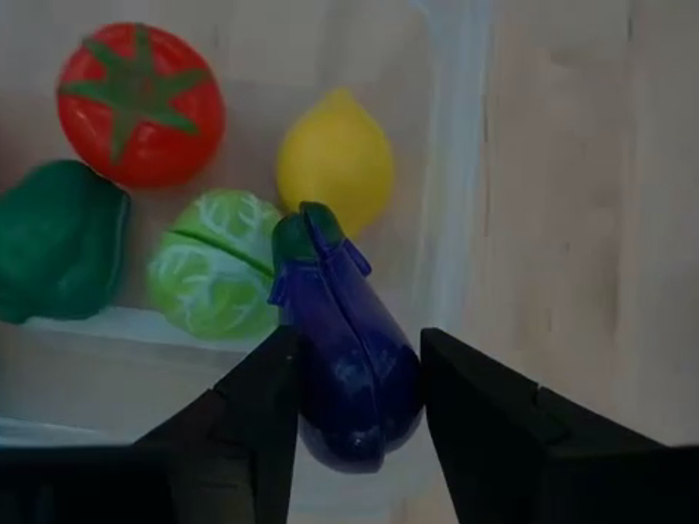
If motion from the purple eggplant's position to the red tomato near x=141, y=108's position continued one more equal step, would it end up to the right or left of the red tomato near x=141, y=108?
left
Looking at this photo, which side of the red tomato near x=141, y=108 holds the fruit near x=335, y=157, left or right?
right
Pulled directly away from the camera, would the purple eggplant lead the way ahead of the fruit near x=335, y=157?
no
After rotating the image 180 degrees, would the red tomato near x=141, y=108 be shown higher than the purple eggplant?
no
